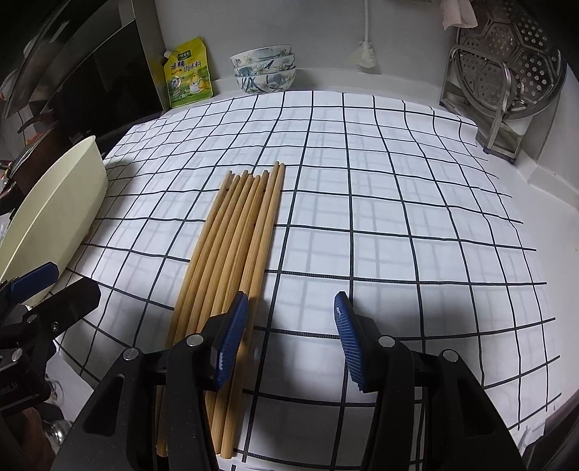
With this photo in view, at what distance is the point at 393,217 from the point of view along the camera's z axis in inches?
6.36

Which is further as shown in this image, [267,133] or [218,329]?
[267,133]

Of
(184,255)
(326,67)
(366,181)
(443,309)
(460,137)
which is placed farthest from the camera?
(326,67)

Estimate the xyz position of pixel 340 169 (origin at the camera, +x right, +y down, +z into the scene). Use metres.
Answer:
(0.048, -0.074, 0.200)

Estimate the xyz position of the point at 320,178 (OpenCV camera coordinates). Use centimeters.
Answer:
(2.6, -6.2, 19.3)

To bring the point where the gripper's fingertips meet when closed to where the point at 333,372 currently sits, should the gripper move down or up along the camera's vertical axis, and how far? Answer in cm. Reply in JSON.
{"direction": "down", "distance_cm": 3.0}

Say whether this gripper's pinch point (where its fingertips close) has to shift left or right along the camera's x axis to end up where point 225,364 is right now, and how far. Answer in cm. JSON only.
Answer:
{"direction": "left", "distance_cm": 2.5}

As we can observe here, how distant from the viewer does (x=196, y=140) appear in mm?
269

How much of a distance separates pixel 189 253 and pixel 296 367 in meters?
0.112

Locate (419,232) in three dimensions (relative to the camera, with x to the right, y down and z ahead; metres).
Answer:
(0.100, -0.012, 0.151)

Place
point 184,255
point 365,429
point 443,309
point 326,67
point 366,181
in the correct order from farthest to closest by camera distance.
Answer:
point 326,67 > point 366,181 > point 184,255 > point 443,309 > point 365,429

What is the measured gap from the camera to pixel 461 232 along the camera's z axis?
0.146m

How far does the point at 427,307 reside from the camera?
118 mm

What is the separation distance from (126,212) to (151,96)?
0.402m

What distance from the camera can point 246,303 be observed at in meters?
0.114

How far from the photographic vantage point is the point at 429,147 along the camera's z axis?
0.721 feet

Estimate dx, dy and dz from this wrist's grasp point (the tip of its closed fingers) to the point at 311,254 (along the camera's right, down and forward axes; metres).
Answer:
(0.013, -0.031, 0.020)

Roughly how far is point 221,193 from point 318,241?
97 millimetres

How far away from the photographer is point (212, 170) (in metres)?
0.218

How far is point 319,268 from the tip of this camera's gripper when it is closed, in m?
0.032

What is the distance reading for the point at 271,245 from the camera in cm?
15.5

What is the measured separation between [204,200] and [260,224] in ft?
0.225

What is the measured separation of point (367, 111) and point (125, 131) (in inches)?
23.42

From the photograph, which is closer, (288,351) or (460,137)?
(288,351)

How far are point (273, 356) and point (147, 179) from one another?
254 millimetres

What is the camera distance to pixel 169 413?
4.1 cm

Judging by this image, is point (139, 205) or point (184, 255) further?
point (139, 205)
